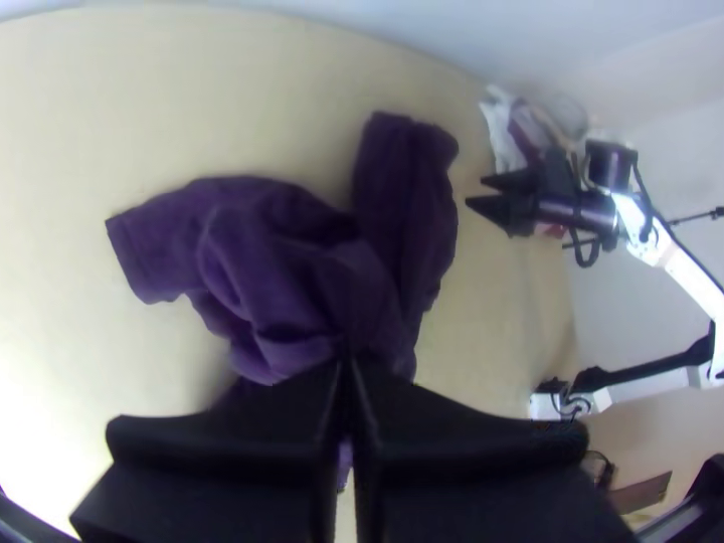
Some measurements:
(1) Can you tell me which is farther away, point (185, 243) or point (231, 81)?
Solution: Point (231, 81)
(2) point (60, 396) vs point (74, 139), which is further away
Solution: Point (74, 139)
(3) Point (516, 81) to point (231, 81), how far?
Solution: 87.5 centimeters
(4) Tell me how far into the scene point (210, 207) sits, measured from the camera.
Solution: 26.2 centimeters
